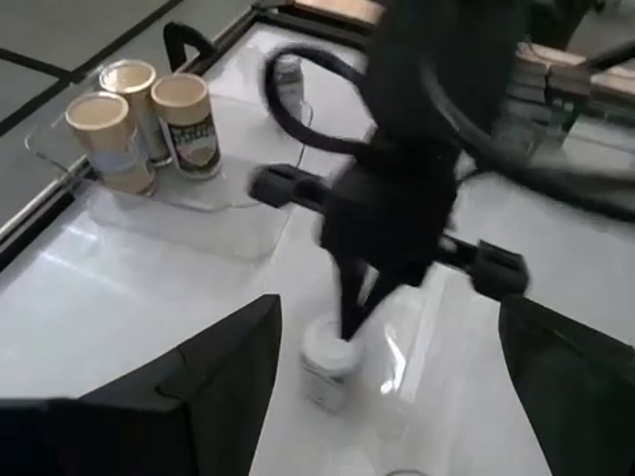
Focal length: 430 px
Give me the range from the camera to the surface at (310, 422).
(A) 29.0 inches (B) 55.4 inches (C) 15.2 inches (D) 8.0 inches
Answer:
(C)
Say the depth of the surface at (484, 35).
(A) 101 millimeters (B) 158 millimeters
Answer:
(B)
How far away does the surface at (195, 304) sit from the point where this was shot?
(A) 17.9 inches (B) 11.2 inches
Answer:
(A)
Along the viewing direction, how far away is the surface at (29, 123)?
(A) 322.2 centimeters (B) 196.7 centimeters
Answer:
(B)
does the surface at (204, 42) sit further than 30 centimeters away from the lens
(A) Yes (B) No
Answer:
(A)
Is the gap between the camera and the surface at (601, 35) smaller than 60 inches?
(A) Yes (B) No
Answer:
(B)
